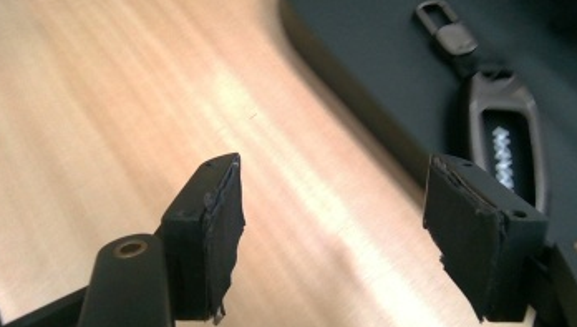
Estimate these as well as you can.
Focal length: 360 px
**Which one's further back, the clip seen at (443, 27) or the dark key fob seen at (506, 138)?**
clip

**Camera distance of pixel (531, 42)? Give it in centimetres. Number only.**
21.0

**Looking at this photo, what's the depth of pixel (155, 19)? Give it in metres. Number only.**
0.213

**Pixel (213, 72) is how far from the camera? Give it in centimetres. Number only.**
20.0

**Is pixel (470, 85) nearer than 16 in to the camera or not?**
Yes

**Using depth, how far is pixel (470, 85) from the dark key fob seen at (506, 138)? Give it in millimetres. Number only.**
32

